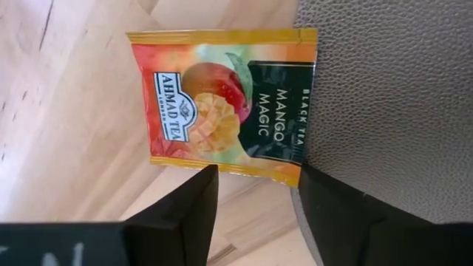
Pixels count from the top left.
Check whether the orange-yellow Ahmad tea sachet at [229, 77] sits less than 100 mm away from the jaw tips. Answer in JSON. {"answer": true}
